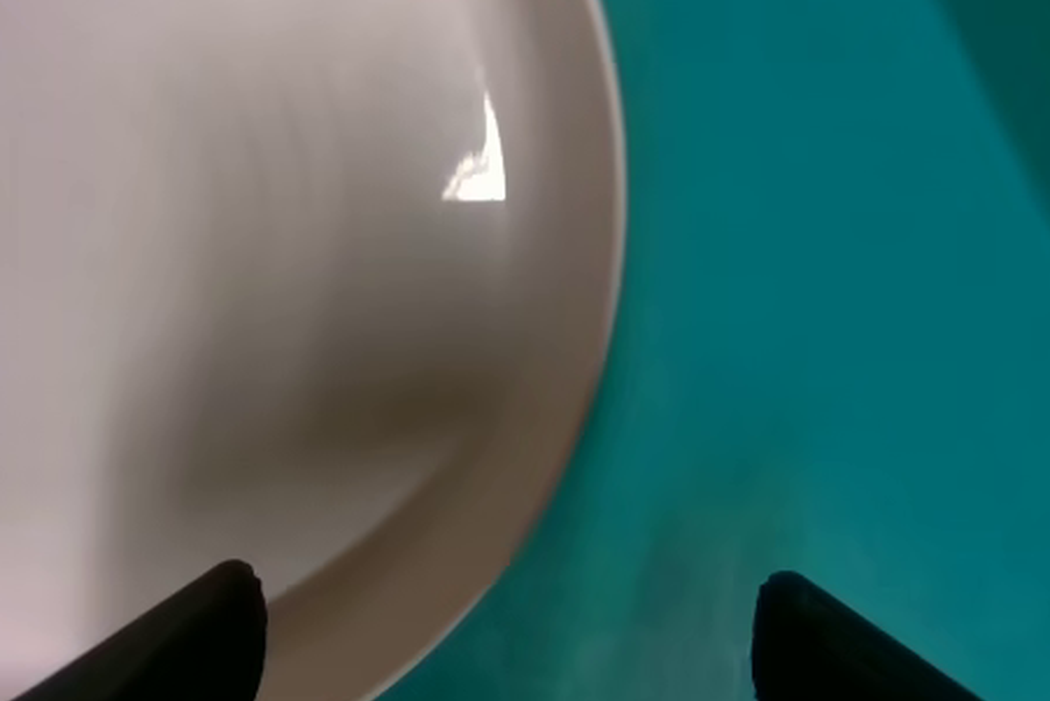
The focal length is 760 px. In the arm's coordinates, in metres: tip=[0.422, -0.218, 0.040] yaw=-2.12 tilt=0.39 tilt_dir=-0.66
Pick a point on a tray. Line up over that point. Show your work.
Tray: at (883, 264)
Going straight down, the gripper lands at: (497, 510)
Offset right in the picture ≈ 0.069 m
Offset up in the picture ≈ 0.045 m
Picture right, in the arm's axes = (cos(yaw), sin(yaw)) = (cos(-2.12), sin(-2.12)) = (-0.522, -0.853)
Picture up, in the arm's axes = (-sin(yaw), cos(yaw)) = (0.853, -0.522)
Move = offset right × picture right + offset up × picture up = 0.069 × (-0.522, -0.853) + 0.045 × (0.853, -0.522) = (0.002, -0.082) m
Goal = tip + move = (0.422, -0.218) + (0.002, -0.082) = (0.424, -0.300) m
Distance to move = √(0.002² + (-0.082)²) = 0.082 m
Lined up already (within 0.02 m)? 0.082 ≥ 0.02, so no
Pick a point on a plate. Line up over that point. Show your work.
Plate: at (115, 264)
Going straight down, the gripper lands at: (497, 510)
Offset right in the picture ≈ -0.062 m
Offset up in the picture ≈ 0.043 m
Picture right, in the arm's axes = (cos(yaw), sin(yaw)) = (cos(-2.12), sin(-2.12)) = (-0.522, -0.853)
Picture up, in the arm's axes = (-sin(yaw), cos(yaw)) = (0.853, -0.522)
Move = offset right × picture right + offset up × picture up = -0.062 × (-0.522, -0.853) + 0.043 × (0.853, -0.522) = (0.069, 0.030) m
Goal = tip + move = (0.422, -0.218) + (0.069, 0.030) = (0.491, -0.188) m
Distance to move = √(0.069² + 0.030²) = 0.075 m
Lined up already (within 0.02 m)? 0.075 ≥ 0.02, so no
